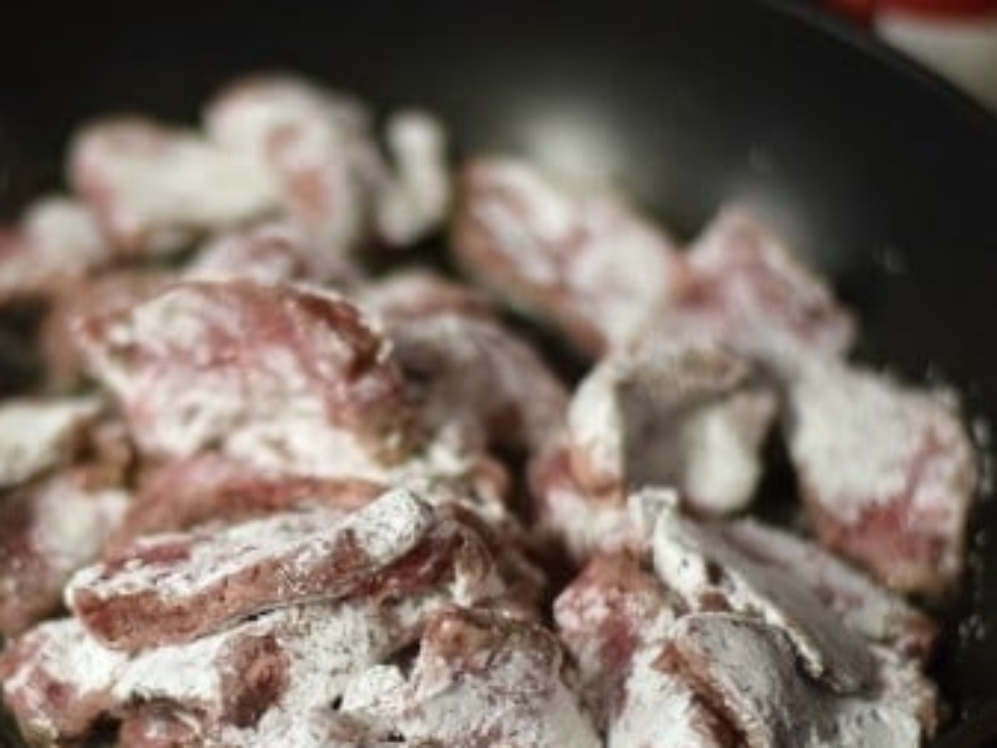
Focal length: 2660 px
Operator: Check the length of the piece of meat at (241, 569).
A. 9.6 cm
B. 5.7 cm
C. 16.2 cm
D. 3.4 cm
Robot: B.
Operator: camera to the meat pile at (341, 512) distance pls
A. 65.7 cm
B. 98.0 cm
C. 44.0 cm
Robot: C.
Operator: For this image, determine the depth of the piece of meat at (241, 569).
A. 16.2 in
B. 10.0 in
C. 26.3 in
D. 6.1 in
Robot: A.
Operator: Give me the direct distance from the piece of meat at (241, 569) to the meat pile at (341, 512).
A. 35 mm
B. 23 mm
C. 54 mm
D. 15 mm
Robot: A.
